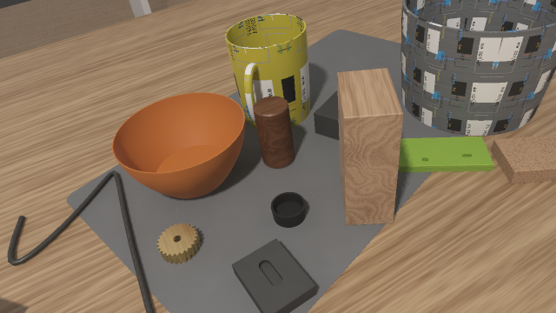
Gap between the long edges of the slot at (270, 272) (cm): 1 cm
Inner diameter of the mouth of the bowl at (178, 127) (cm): 14 cm
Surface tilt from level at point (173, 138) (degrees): 59 deg
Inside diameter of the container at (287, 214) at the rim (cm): 3 cm
